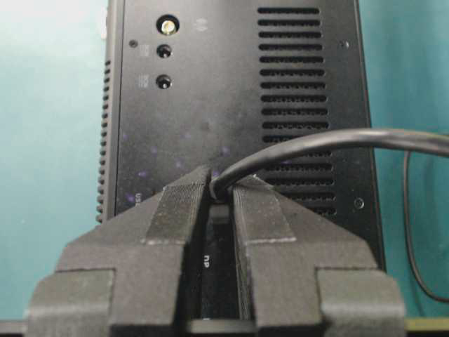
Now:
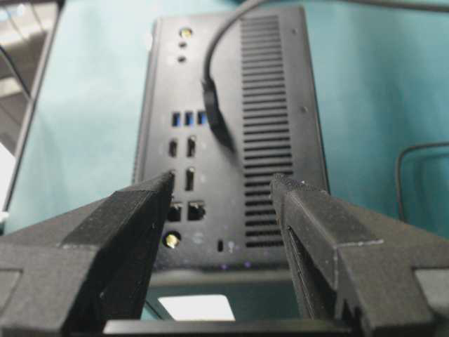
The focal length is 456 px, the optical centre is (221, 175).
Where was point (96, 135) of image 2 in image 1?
[12, 78]
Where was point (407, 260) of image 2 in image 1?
on the gripper
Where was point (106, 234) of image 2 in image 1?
on the gripper
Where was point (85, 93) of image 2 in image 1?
out of view
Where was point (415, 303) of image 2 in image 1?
on the gripper
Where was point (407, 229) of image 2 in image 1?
on the gripper
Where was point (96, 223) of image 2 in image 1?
on the gripper
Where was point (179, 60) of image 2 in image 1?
[158, 79]
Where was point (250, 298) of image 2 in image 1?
out of view
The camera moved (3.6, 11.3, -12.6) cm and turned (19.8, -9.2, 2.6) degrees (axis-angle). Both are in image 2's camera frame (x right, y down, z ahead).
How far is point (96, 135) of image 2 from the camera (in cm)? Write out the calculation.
In image 1: (12, 78)
Lens distortion: small
Without the rotation = (12, 78) rotated by (-19.8, 9.2, -2.6) degrees = (97, 246)
Disparity in y = 246 - 135 = 111 px
Pixels from centre = 246 - 175 = 71 px
Depth = (focal length * move down - pixels from centre * move ahead) / disparity = (456 * 11.3 - 71 * (-12.6)) / 111 = (5152.8 - (-894.6)) / 111 = 6047.4 / 111 = 54.5 cm
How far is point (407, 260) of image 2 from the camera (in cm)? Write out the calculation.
In image 1: it moves with the camera, so can't triangulate
Estimated depth ~ 8.1 cm
